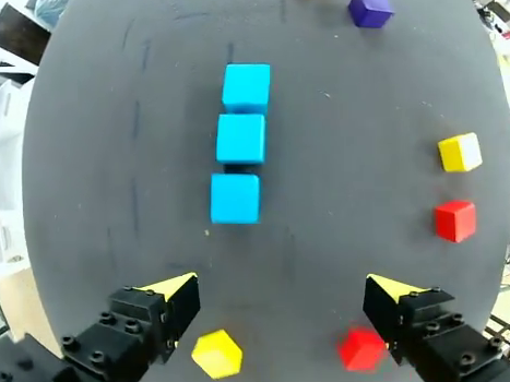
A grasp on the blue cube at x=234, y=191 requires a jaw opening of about 31 millimeters.
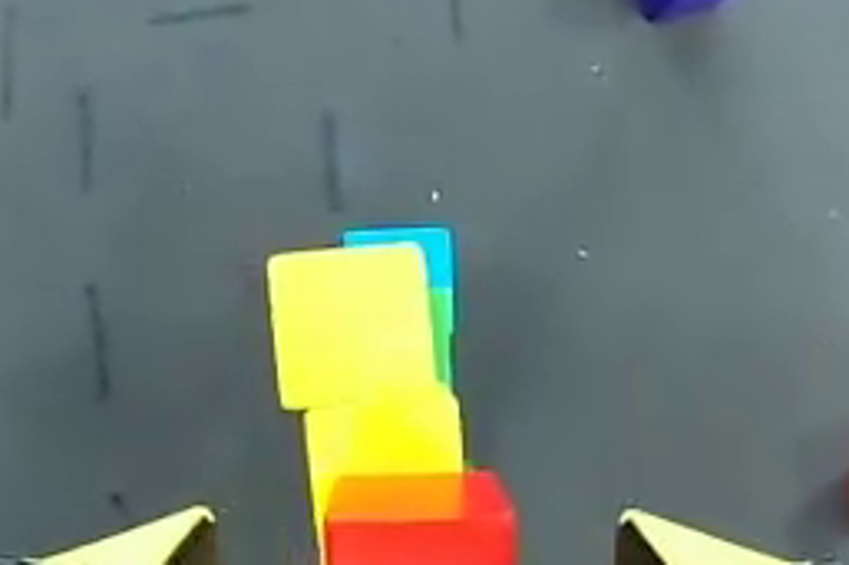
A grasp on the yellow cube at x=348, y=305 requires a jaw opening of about 30 millimeters.
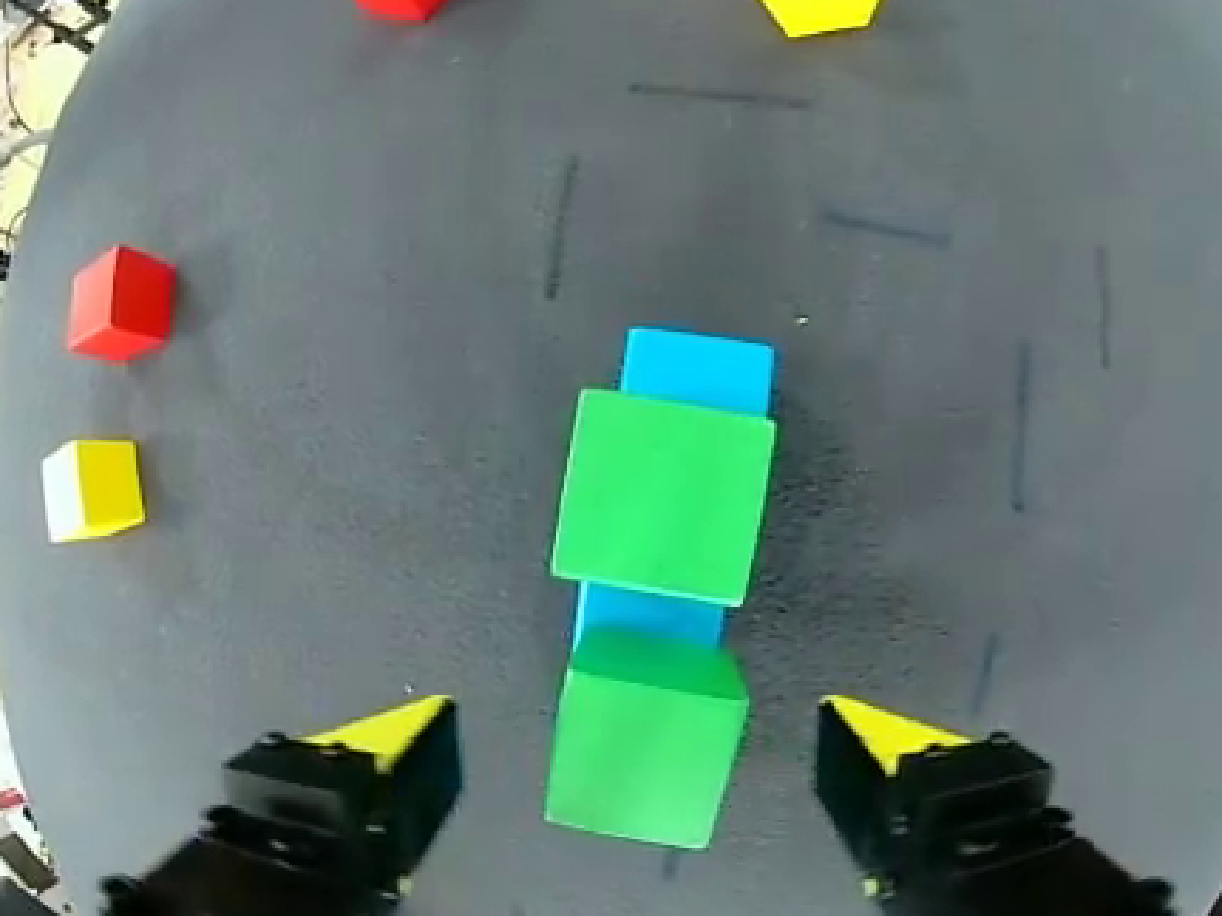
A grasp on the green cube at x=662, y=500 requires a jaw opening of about 30 millimeters.
